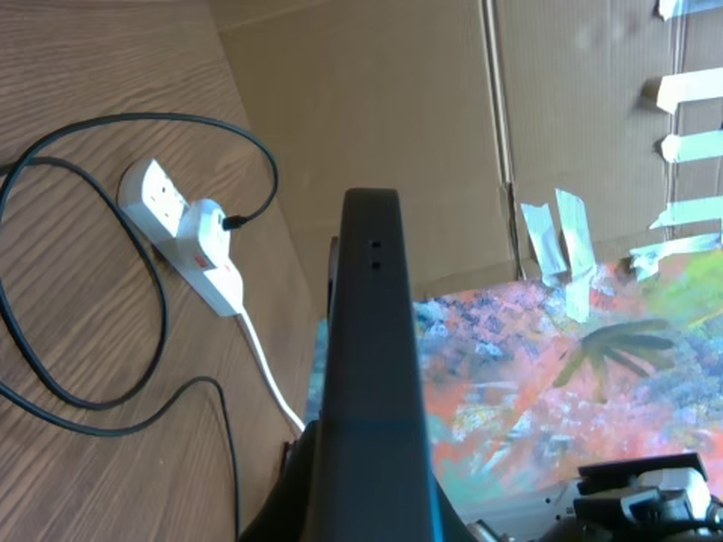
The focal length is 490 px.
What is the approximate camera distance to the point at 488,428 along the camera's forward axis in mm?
1284

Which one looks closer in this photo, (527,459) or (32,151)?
(32,151)

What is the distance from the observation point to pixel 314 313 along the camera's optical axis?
3.382 feet

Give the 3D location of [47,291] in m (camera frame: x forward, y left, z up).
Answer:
(0.324, 0.209, -0.014)

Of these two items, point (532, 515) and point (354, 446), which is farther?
point (532, 515)

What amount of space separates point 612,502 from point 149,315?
1.251 feet

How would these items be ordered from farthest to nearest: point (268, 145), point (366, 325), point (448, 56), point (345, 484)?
point (268, 145)
point (448, 56)
point (366, 325)
point (345, 484)

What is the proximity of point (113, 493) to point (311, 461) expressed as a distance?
1.126 feet

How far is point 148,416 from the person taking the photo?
40.1 centimetres

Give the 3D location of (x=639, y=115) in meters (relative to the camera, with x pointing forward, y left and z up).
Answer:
(0.875, -0.501, 0.281)

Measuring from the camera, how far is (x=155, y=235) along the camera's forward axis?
45.6cm

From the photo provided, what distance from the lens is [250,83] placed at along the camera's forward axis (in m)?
0.850

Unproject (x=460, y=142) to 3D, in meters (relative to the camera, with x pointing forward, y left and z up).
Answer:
(0.899, -0.181, 0.237)

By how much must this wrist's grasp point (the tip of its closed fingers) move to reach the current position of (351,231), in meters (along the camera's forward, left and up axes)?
(0.015, 0.002, 0.043)

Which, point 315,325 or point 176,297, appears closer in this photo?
point 176,297

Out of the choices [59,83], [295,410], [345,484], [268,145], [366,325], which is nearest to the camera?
[345,484]

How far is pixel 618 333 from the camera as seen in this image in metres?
1.129

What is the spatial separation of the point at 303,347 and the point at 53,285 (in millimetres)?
593

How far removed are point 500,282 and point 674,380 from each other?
55.8 centimetres

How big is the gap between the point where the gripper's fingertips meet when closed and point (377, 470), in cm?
3.2

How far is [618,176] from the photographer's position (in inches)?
36.76

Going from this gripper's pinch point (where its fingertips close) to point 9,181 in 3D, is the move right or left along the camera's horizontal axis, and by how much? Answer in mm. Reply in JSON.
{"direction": "left", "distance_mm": 201}

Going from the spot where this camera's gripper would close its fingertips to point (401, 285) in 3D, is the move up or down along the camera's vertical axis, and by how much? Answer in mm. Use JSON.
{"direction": "up", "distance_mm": 31}

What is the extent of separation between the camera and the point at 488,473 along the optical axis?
54.07 inches

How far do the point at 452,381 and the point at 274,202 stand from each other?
622 millimetres

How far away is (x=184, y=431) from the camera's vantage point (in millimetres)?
449

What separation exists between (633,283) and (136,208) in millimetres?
1013
